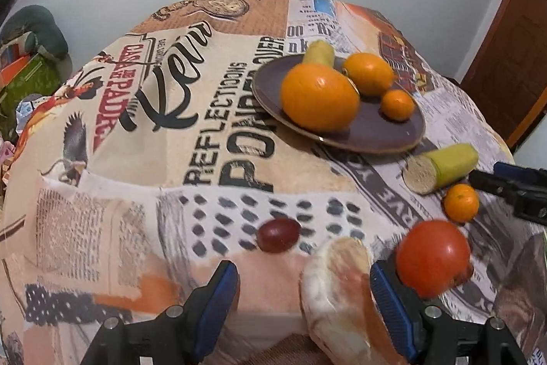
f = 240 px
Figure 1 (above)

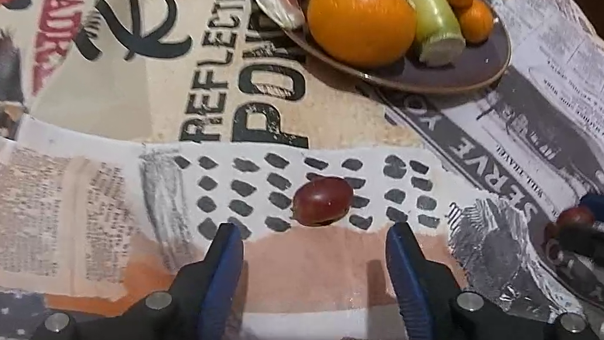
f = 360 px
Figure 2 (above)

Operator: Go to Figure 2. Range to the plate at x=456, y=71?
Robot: 9.3 inches
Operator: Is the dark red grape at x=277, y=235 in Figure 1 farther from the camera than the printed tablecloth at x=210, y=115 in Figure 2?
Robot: no
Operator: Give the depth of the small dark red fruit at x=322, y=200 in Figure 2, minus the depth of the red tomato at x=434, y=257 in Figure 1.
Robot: 1.7 inches
